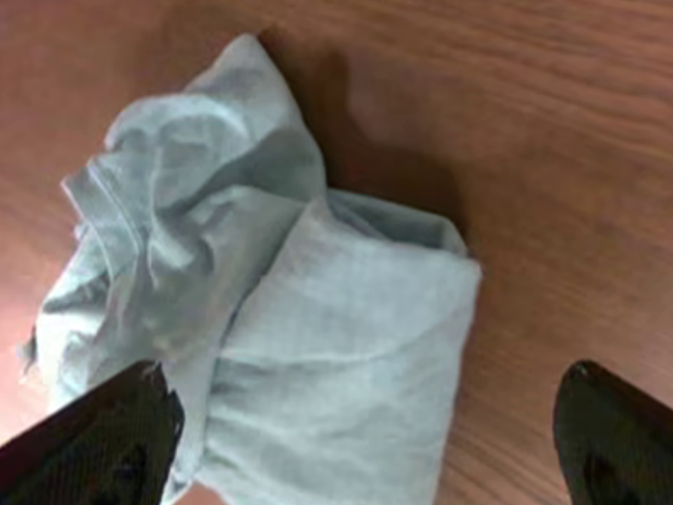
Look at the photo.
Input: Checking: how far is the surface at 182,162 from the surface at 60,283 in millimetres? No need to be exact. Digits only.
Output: 81
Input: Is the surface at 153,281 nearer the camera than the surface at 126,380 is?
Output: no
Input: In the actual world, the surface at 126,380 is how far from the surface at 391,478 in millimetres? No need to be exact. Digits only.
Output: 140
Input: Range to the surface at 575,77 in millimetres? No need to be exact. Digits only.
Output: 198
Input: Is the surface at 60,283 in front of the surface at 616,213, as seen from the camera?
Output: no
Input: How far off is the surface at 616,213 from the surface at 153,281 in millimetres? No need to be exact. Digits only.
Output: 179
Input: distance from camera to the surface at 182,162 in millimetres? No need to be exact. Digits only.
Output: 232
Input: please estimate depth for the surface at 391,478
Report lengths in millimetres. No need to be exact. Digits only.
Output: 201
